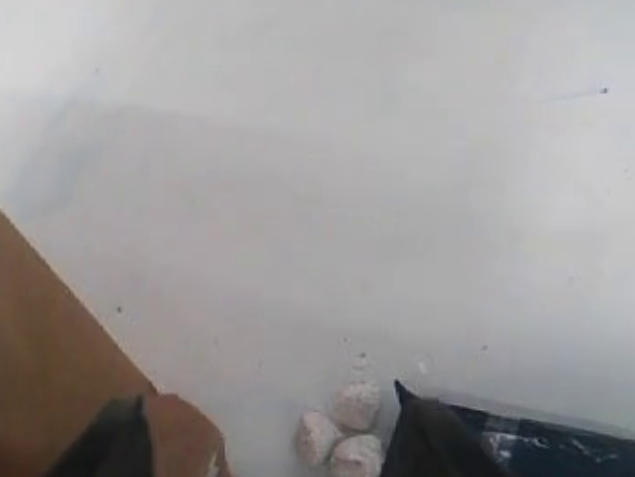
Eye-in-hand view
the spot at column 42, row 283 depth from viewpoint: 0.205 m
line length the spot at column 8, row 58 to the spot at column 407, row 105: 0.250 m
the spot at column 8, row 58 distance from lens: 0.523 m
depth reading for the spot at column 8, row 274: 0.187 m
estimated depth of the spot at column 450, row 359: 0.351 m
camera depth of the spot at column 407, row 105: 0.435 m
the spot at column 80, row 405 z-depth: 0.211 m
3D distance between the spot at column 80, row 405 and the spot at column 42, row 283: 0.031 m
